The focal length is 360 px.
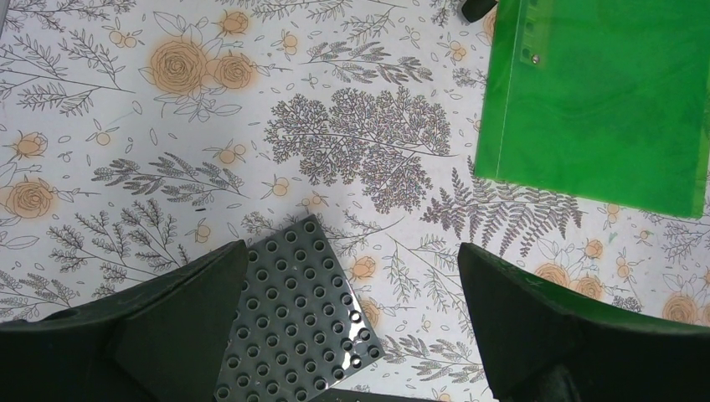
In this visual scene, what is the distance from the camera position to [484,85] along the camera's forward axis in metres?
0.318

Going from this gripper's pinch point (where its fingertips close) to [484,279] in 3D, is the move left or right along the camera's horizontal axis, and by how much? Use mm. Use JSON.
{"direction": "right", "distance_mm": 45}

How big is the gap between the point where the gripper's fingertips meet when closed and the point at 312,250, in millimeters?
136

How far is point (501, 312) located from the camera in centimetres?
10.6

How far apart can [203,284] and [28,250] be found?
242 mm

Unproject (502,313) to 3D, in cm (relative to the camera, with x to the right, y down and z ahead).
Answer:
(4.3, 3.2, 10.4)

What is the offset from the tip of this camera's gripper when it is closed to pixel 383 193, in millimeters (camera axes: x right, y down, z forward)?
(25, -29, 151)

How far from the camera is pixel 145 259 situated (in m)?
0.268

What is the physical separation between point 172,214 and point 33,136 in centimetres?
11.0

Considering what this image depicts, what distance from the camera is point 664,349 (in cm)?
5.1

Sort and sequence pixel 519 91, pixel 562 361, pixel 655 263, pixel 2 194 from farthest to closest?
pixel 655 263 > pixel 519 91 > pixel 2 194 > pixel 562 361

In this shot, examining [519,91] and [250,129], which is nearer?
[250,129]

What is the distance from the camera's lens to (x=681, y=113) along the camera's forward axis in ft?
1.161

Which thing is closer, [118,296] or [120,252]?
[118,296]

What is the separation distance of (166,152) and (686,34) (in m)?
0.499

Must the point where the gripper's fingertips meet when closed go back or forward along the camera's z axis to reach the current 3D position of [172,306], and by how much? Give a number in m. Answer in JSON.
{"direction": "back", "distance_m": 0.061}

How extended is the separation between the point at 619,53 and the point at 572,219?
0.168 meters

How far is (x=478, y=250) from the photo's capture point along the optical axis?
0.131m

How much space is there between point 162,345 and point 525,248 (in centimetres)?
30.9

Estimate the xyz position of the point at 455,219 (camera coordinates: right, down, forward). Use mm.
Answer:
(85, 12, 311)

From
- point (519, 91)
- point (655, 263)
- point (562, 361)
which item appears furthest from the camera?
point (655, 263)

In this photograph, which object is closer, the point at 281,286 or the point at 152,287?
the point at 152,287

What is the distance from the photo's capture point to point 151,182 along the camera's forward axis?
0.270 m

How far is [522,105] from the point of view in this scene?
0.321 m

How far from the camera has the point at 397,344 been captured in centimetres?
30.0

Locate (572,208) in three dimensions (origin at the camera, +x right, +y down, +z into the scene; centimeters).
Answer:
(20.0, 0.3, 33.1)

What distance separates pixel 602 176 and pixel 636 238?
7.1 centimetres
